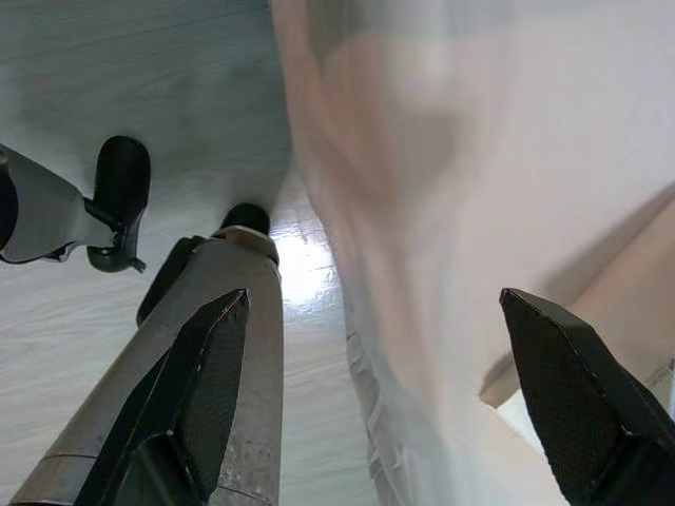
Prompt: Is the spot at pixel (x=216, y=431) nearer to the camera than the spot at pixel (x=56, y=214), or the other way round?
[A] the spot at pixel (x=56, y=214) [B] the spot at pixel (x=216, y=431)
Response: B

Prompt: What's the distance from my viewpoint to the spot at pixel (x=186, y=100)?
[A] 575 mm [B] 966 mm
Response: A

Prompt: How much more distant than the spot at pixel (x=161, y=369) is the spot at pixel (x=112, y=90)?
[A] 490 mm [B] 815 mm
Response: A

